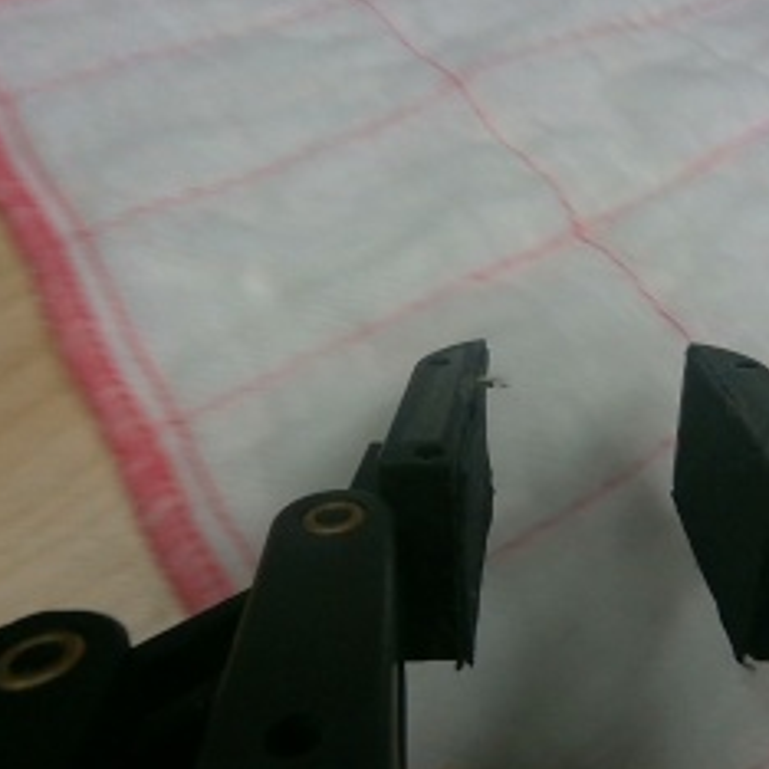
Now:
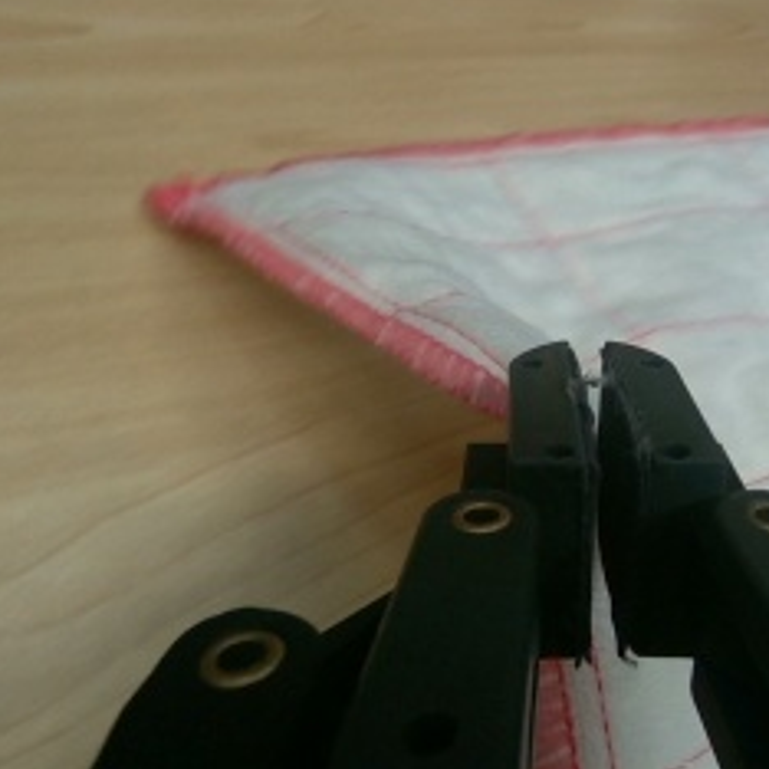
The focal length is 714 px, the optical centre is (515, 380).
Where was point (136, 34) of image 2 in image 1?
out of view
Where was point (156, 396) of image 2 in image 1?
out of view
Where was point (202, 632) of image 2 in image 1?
on the gripper
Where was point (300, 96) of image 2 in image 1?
out of view
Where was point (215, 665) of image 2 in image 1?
on the gripper
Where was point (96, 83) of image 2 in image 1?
out of view
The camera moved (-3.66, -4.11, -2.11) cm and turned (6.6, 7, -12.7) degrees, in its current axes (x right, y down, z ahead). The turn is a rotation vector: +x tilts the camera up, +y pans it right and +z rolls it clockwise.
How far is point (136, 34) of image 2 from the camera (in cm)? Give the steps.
Same point in image 1: out of view, so can't triangulate
Depth by eye ≈ 20.8 cm
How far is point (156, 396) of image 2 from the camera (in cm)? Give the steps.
Same point in image 1: out of view, so can't triangulate
Depth by eye ≈ 14.7 cm
